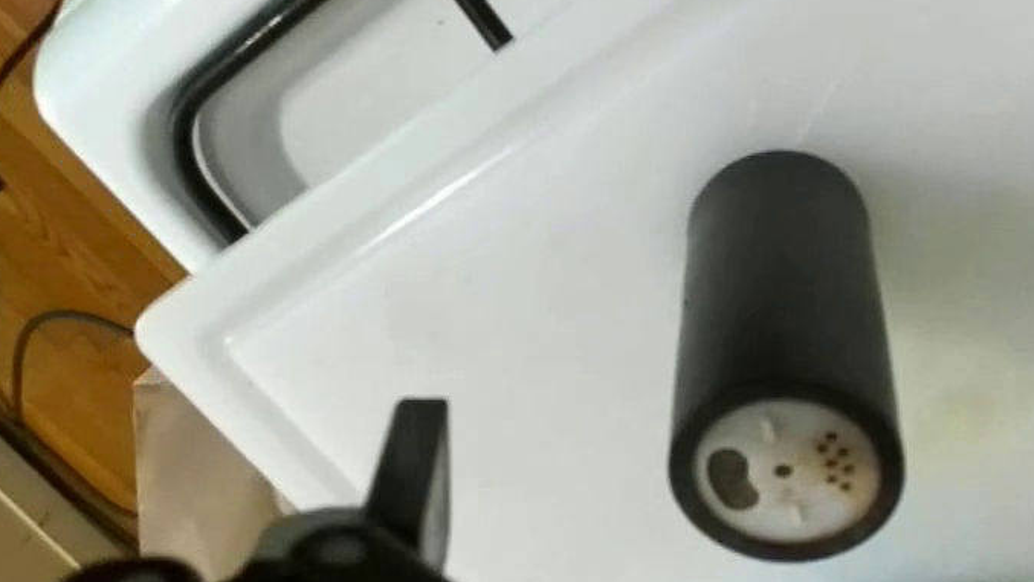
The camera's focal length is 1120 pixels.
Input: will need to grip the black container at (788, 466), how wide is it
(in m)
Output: around 0.036 m
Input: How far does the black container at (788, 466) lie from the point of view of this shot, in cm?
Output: around 18.2 cm
